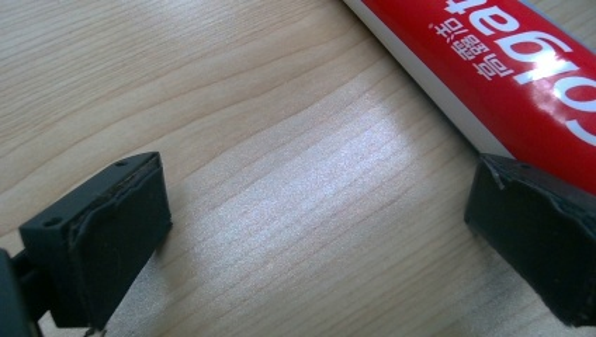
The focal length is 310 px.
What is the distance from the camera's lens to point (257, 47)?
0.405 feet

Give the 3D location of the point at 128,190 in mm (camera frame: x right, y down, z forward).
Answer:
(-38, 5, 68)

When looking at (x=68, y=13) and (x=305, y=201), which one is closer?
(x=305, y=201)

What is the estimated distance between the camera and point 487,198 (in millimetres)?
75

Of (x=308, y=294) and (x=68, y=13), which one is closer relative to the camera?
(x=308, y=294)

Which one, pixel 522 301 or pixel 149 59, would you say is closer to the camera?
pixel 522 301

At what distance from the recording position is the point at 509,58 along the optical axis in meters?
0.083

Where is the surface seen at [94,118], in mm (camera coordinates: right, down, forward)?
(-73, -18, 109)

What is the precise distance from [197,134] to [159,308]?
5.6 cm

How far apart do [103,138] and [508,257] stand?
12.7 cm

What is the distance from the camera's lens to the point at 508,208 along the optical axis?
69mm

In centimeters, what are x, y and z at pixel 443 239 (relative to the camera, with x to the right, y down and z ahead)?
(4.6, 2.2, 9.5)

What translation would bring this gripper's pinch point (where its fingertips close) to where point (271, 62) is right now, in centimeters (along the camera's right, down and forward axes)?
(-2.0, -4.4, 0.9)

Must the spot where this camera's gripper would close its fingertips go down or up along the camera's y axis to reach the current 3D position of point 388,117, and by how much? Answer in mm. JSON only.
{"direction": "up", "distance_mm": 21}

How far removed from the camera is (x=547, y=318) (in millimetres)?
88

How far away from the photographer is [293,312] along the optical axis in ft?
0.284

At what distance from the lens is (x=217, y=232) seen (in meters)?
0.095

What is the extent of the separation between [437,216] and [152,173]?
0.281ft

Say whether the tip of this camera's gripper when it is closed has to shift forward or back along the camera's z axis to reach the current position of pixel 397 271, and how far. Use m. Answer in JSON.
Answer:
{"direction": "back", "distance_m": 0.020}

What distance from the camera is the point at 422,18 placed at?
0.097 meters

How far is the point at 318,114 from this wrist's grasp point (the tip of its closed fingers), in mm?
22

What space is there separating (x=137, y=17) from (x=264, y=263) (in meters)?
0.115

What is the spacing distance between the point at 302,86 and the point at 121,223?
7.8 cm

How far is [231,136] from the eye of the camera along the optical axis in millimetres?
107
